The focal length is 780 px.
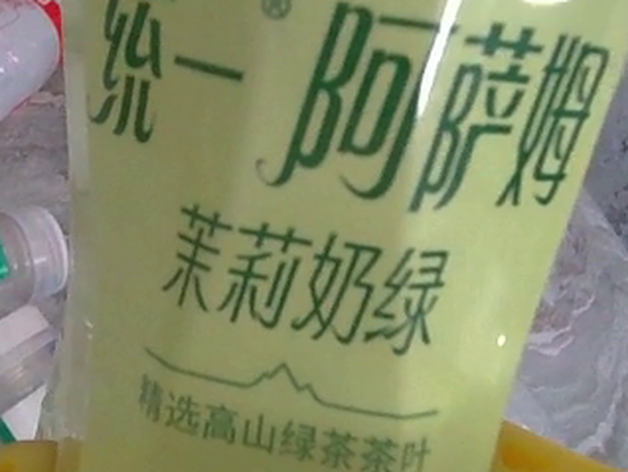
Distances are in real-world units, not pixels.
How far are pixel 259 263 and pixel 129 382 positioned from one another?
1.6cm

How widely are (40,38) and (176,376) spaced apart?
0.325 m

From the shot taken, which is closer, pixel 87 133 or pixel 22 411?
pixel 87 133

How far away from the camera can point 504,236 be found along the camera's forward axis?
0.201 ft

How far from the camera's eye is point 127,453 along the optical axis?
0.063 metres

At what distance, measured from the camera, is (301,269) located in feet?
0.186

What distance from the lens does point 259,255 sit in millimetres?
56

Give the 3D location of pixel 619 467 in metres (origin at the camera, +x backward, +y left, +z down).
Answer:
(-0.568, -0.208, 0.158)

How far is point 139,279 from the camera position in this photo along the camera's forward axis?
0.195 feet

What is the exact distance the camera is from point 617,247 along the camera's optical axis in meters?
0.679

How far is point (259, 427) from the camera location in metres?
0.059

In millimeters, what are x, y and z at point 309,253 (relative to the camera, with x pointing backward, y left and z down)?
(-56, 0, 1)

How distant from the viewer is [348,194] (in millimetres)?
55

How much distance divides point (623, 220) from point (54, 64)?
580 mm

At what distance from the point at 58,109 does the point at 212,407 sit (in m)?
0.367

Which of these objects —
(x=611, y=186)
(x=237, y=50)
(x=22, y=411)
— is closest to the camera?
(x=237, y=50)

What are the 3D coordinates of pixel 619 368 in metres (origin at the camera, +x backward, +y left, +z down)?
(-0.612, -0.226, 0.098)

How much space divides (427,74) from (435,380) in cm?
2.4

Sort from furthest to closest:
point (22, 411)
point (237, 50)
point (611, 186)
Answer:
point (611, 186) → point (22, 411) → point (237, 50)

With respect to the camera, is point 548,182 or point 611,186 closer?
point 548,182

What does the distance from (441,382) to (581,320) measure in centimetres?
57.7

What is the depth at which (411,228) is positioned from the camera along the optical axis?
57 mm

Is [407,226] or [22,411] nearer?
[407,226]
